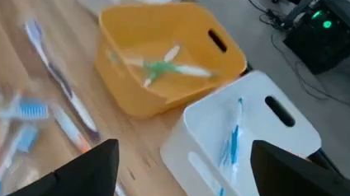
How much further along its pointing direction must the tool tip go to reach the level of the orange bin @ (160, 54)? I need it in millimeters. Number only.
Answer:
348
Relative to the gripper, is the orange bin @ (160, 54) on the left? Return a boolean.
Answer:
True
